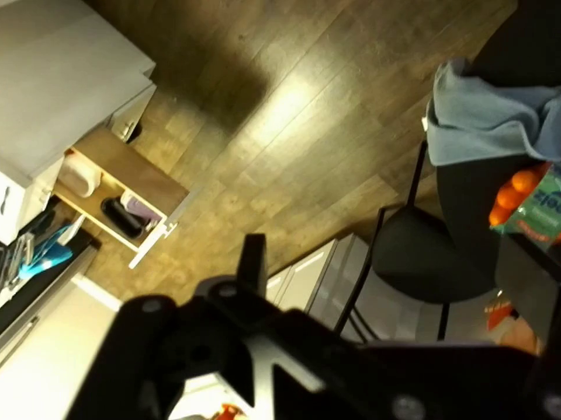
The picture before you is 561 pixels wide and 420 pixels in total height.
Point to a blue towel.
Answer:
(489, 129)

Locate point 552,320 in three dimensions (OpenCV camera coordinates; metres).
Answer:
(0.080, 0.032, 0.121)

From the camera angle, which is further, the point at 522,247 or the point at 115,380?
the point at 522,247

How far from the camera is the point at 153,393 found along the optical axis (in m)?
0.09

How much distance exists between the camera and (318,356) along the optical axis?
8.4 cm

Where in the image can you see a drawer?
[130, 172]

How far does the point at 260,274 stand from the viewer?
132 millimetres

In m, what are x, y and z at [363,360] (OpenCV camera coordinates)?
(0.016, 0.029, 0.083)

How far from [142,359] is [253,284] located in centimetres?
4.2

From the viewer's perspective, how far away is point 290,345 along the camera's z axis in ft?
0.29

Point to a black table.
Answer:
(548, 41)

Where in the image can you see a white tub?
(79,175)

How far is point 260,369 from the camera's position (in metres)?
0.10

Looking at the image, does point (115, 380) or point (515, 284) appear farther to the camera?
point (515, 284)

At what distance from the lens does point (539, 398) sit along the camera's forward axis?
0.07 m

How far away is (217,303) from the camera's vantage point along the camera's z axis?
0.367 feet

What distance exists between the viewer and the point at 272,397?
99 mm

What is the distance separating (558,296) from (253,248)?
0.09 m

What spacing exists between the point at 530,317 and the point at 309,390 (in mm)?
92

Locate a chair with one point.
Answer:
(425, 257)
